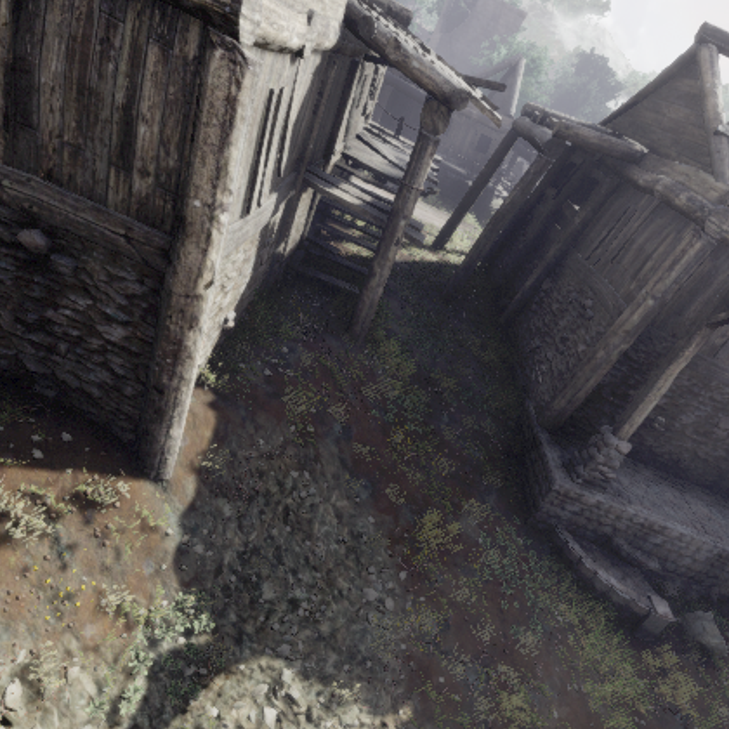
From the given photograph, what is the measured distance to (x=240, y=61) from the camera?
533 cm

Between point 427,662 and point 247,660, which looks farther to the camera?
point 427,662

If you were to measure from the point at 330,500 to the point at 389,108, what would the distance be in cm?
2622

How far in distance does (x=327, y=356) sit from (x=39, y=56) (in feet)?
21.8

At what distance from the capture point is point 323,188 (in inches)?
429

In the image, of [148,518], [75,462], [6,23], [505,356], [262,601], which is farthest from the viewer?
[505,356]

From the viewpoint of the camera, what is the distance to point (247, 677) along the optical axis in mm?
7144

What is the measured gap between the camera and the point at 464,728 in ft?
25.5

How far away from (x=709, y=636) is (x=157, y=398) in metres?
11.3

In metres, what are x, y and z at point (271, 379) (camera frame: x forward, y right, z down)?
(9.69, -1.59, 0.28)

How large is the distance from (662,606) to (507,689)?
12.8ft

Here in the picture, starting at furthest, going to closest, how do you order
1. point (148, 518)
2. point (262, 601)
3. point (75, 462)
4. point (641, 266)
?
point (641, 266)
point (262, 601)
point (148, 518)
point (75, 462)

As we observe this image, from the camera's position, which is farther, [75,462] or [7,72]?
[75,462]

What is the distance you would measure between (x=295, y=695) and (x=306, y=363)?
212 inches

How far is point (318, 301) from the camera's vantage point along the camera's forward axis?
12910 mm

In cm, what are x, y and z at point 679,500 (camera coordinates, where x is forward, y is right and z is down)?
(1258, 739, 321)

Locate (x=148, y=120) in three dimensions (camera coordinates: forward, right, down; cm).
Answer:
(561, -209, -235)

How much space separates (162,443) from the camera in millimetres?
7095

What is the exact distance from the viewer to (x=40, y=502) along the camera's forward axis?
614 cm

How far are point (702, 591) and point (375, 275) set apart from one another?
391 inches

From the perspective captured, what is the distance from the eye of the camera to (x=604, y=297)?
12.8 m

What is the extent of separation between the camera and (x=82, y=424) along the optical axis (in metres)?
7.01

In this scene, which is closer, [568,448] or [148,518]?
[148,518]
